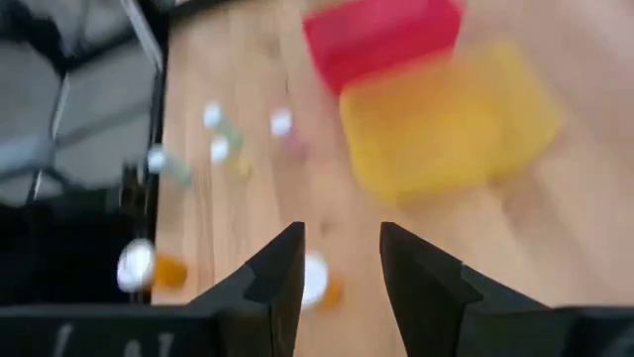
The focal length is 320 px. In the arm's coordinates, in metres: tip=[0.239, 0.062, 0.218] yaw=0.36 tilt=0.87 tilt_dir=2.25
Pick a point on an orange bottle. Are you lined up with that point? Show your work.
Orange bottle: at (317, 280)
Going straight down, the gripper lands at: (412, 299)
Offset right in the picture ≈ -0.071 m
Offset up in the picture ≈ 0.012 m
Picture right, in the arm's axes = (cos(yaw), sin(yaw)) = (cos(0.36), sin(0.36)) = (0.936, 0.352)
Picture up, in the arm's axes = (-sin(yaw), cos(yaw)) = (-0.352, 0.936)
Move = offset right · picture right + offset up · picture up = -0.071 · (0.936, 0.352) + 0.012 · (-0.352, 0.936) = (-0.071, -0.014) m
Goal = tip + move = (0.239, 0.062) + (-0.071, -0.014) = (0.168, 0.048) m
Distance to move = √((-0.071)² + (-0.014)²) = 0.072 m
Lined up (within 0.02 m)? 0.072 ≥ 0.02, so no
